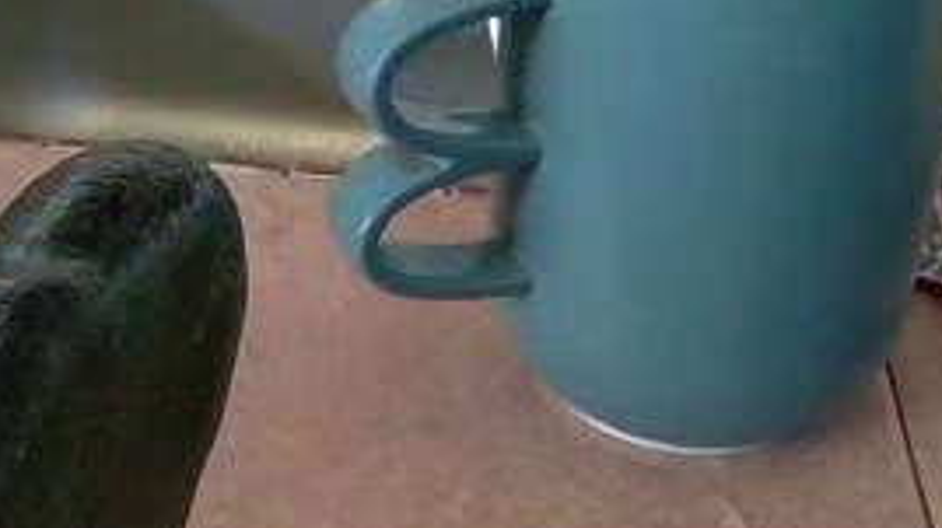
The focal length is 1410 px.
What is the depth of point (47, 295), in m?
0.075
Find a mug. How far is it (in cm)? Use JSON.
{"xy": [709, 141], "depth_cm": 22.1}
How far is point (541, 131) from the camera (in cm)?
23.2
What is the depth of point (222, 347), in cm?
9.7
